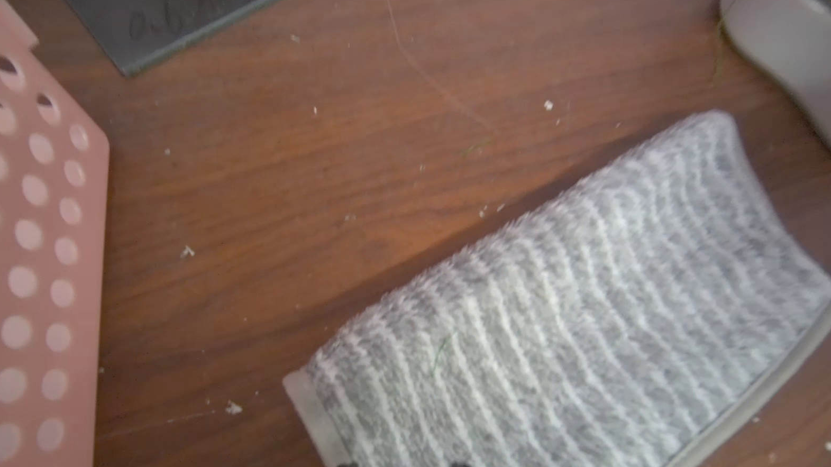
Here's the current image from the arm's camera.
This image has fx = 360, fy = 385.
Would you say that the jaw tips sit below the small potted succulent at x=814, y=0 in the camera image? Yes.
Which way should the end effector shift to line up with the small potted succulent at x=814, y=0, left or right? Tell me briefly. Going by the photo, right.
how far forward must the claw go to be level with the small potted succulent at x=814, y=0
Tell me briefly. Roughly 7.1 in.
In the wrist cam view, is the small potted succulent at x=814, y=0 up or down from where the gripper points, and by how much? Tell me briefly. Approximately 4.7 in up.
